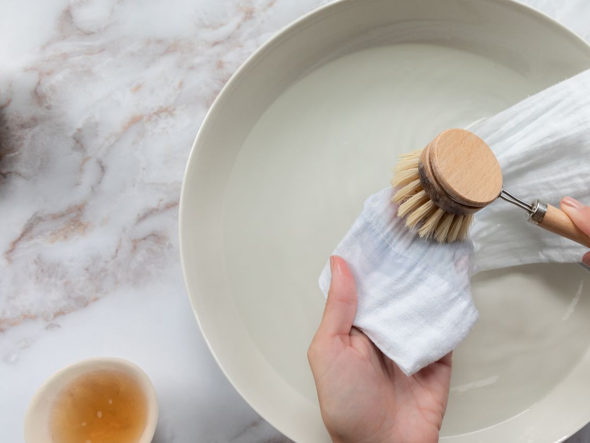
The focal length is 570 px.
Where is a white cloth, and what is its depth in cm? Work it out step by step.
Position in the image: (407, 286)
Edges: (363, 204), (445, 354)
Apparent size = √((445 - 363)² + (354 - 204)²) = 171 px
Physical size ≈ 10.8 cm
Distance = focal length × physical size / apparent size = 570 × 10.8 / 171 = 36.0 cm
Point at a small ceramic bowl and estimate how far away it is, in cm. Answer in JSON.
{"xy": [44, 436], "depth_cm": 42.0}
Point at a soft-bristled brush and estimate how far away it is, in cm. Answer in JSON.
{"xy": [463, 190], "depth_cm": 32.3}
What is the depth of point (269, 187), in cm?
41.4
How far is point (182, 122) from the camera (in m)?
0.449
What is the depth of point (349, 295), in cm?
36.0
